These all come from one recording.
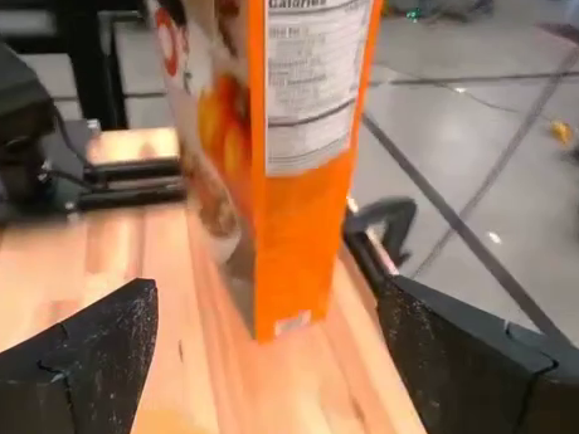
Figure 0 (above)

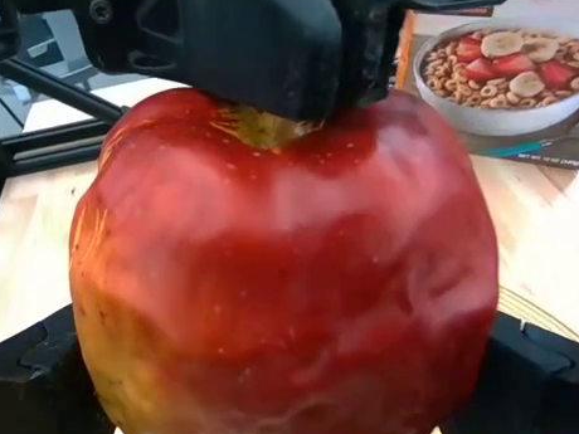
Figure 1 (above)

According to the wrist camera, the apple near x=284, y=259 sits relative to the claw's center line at 1 inch up.
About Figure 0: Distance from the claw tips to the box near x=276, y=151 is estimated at 5 inches.
